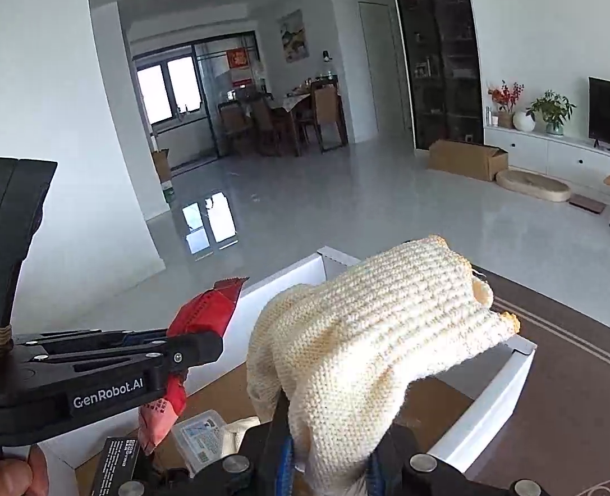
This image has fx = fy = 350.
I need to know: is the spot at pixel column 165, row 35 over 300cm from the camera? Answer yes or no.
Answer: yes
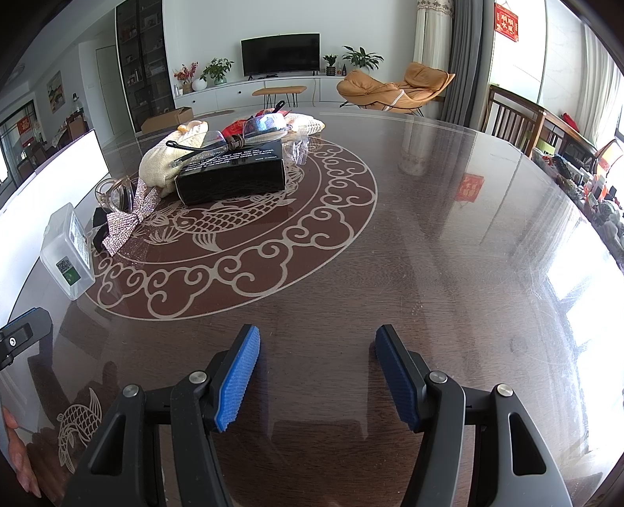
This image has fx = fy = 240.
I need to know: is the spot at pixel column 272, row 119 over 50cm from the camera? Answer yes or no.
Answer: no
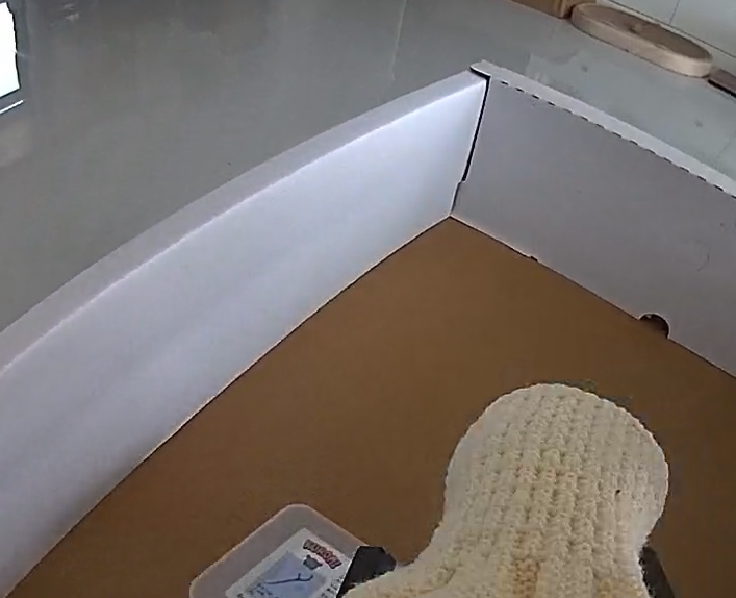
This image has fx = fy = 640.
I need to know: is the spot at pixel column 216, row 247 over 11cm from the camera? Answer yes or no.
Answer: yes
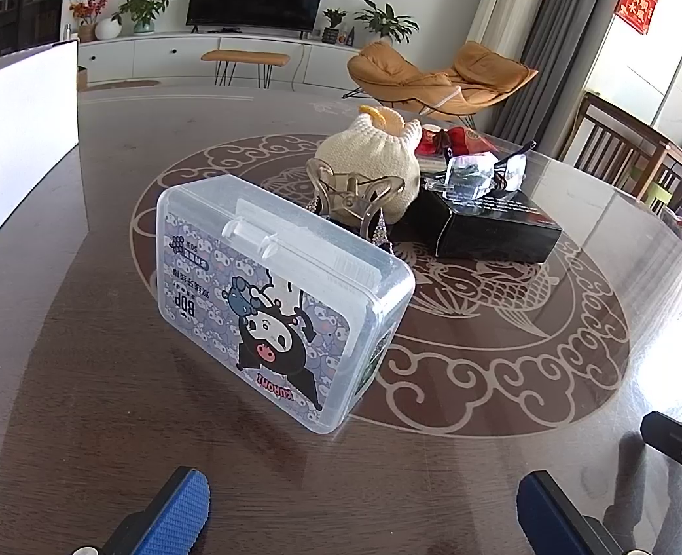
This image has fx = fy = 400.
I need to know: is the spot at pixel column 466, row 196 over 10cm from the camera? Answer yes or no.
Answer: yes
